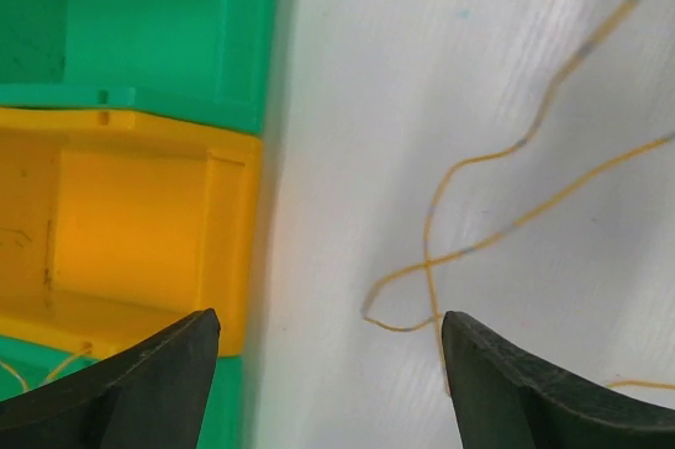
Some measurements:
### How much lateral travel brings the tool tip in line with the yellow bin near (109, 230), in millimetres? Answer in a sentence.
For the fingers to line up with the yellow bin near (109, 230), the hand should shift 153 mm to the left.

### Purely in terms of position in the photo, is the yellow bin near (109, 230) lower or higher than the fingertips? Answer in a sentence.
In the photo, the yellow bin near (109, 230) appears higher than the fingertips.

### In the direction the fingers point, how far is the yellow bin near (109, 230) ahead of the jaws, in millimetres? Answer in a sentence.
Measured along the approach axis, the fingertips are short of the yellow bin near (109, 230) by 140 mm.

